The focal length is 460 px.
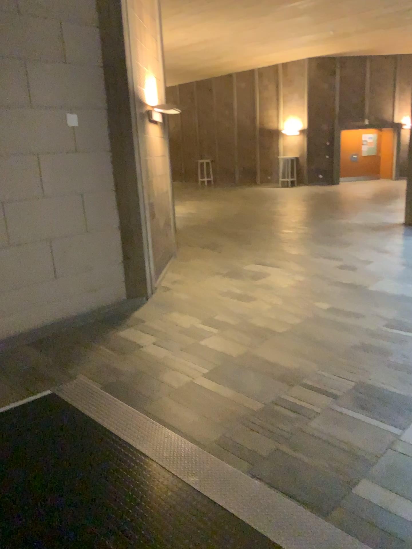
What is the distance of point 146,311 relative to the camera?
15.6 ft

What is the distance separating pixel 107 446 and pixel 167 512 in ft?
2.07

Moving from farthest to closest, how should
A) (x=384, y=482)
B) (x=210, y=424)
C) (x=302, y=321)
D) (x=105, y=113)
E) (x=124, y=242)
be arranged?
1. (x=124, y=242)
2. (x=105, y=113)
3. (x=302, y=321)
4. (x=210, y=424)
5. (x=384, y=482)

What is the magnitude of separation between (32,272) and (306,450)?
3011 millimetres

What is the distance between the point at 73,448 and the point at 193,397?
86 cm

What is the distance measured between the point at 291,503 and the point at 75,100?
390 cm

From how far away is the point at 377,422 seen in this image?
2.69 meters

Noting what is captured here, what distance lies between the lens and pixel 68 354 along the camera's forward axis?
386 centimetres

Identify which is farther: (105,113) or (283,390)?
(105,113)

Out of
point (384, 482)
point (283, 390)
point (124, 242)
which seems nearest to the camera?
point (384, 482)

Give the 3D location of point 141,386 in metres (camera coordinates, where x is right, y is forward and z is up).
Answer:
(-0.45, 3.24, -0.84)

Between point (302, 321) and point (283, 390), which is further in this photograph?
point (302, 321)

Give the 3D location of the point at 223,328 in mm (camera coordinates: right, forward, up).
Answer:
(168, 4219, -553)

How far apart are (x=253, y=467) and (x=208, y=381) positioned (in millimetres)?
971

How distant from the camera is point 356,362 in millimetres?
3443

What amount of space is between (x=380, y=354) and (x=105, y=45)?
12.5 feet

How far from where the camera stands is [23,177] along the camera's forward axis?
4.11 m

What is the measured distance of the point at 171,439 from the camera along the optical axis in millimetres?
2605

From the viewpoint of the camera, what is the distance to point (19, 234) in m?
4.16

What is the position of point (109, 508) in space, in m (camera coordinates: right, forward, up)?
(-0.44, 2.09, -1.10)

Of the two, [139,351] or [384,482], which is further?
[139,351]

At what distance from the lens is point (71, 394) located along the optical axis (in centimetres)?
316

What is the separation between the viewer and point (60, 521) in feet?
6.59
